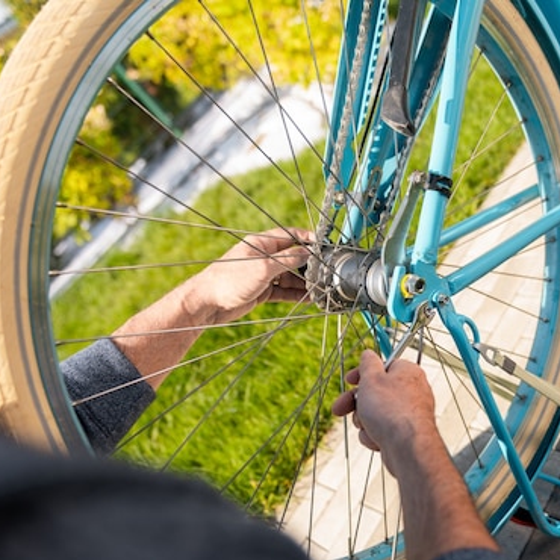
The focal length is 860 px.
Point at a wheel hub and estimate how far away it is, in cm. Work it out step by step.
Position in the image: (347, 279)
Edge pixels: (308, 270), (386, 288)
Size in pixels = √((386 − 308)² + (288 − 270)²) = 80 px
True size ≈ 9.0 cm
Distance = focal length × true size ÷ size in pixels = 860 × 9.0 ÷ 80 = 96.8 cm
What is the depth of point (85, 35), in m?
0.69
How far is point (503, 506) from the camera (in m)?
1.10
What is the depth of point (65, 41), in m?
0.69
